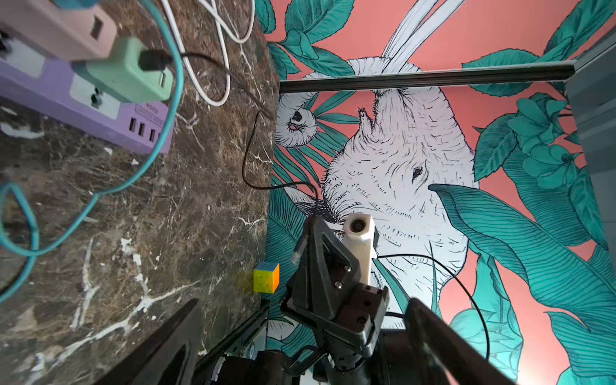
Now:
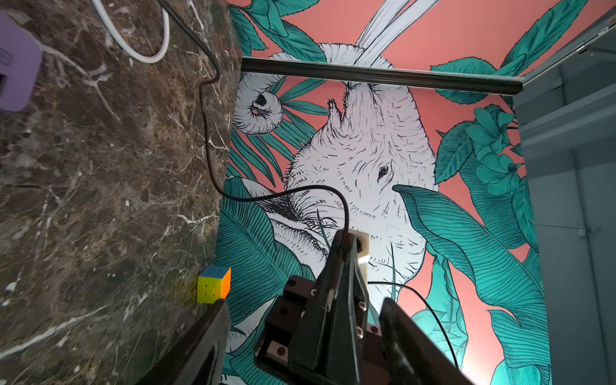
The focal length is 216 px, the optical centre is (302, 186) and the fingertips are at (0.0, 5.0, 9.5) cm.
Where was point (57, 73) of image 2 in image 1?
[174, 125]
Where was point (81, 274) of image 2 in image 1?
[186, 256]
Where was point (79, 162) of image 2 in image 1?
[185, 180]
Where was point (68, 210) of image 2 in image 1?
[180, 212]
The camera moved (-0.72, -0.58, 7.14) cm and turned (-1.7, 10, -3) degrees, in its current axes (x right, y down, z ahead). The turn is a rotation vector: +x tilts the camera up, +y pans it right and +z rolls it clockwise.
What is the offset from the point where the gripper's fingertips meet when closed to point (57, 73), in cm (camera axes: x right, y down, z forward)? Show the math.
In image 1: (174, 125)
Lens distortion: small
With the camera's turn undone = (174, 125) rotated by (1.7, -10, 3) degrees = (119, 101)
Shift in x = 119 - 57 = 62 px
Pixels from centre = 119 - 302 = -183 px
Depth = (focal length * move right - pixels from centre * move ahead) / shift = (216 * (-0.72) - (-183) * 7.14) / 62 = (-155.52 - (-1306.62)) / 62 = 1151.1 / 62 = 18.6 cm
Right of the camera: about -21.1 cm
Down from the camera: about -9.1 cm
Offset = (right, down, depth) - fingertips = (-21.1, -9.1, 18.6) - (0.0, 5.0, 9.5) = (-21.1, -14.1, 9.1) cm
Between the fingers? no
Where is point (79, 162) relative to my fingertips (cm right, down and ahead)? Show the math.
In image 1: (185, 180)
Lens distortion: small
With the camera's turn undone = (185, 180) rotated by (1.7, -10, 3) degrees = (131, 164)
Shift in x = 131 - 79 = 52 px
Pixels from centre = 131 - 302 = -171 px
Depth = (focal length * move right - pixels from centre * move ahead) / shift = (216 * (-0.72) - (-171) * 7.14) / 52 = (-155.52 - (-1220.94)) / 52 = 1065.42 / 52 = 20.5 cm
Right of the camera: about -21.2 cm
Down from the camera: about -2.1 cm
Offset = (right, down, depth) - fingertips = (-21.2, -2.1, 20.5) - (0.0, 5.0, 9.5) = (-21.2, -7.1, 11.0) cm
Between the fingers? no
